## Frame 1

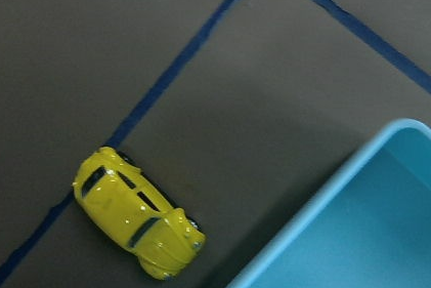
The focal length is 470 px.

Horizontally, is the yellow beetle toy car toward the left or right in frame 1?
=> Left.
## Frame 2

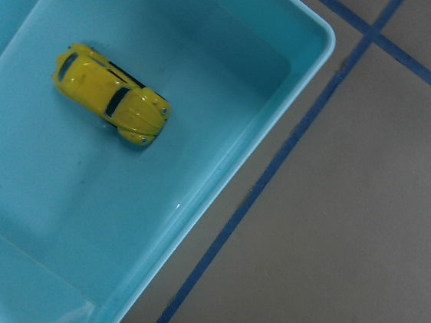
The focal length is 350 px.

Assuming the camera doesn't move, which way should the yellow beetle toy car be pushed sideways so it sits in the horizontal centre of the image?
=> Right.
